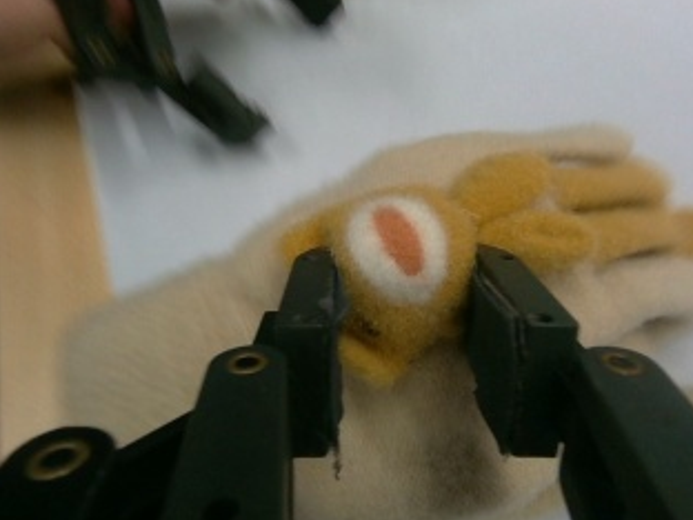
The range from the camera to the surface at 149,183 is 21.0 cm.
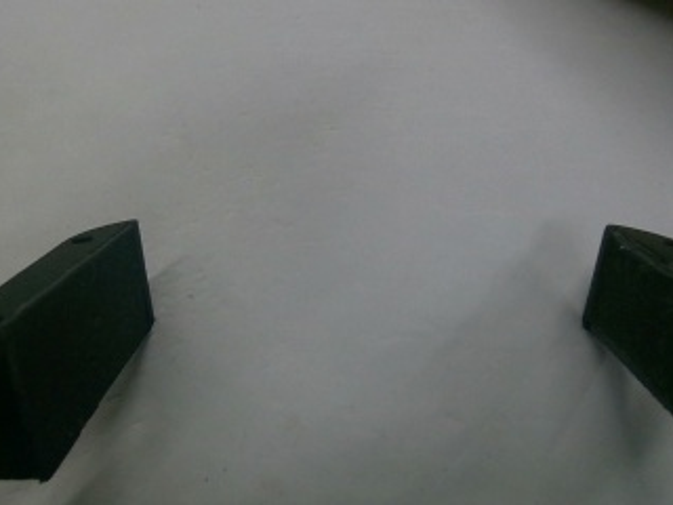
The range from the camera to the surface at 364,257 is 10.4 cm.
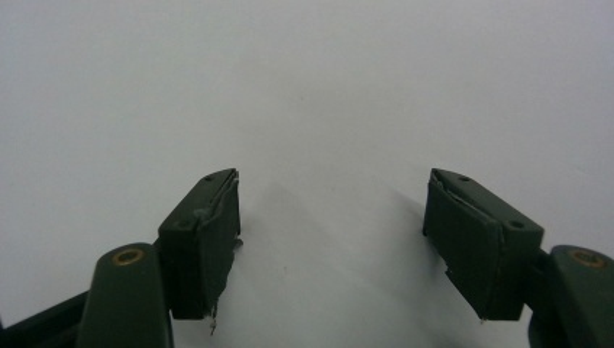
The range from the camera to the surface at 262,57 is 15.1 cm.
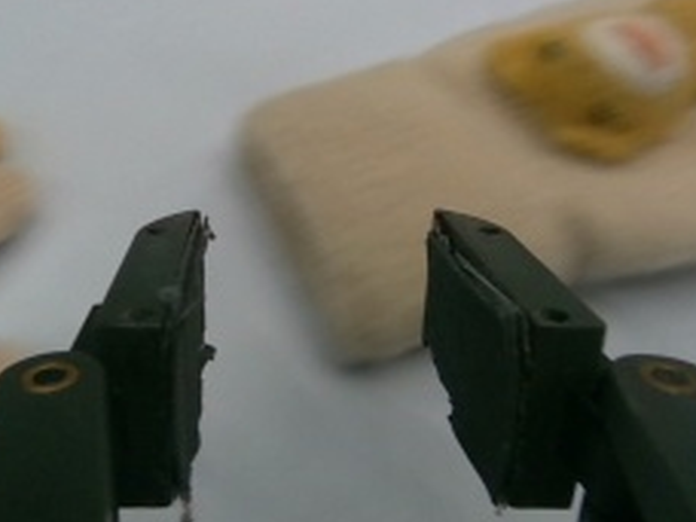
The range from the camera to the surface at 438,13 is 21.2 cm.
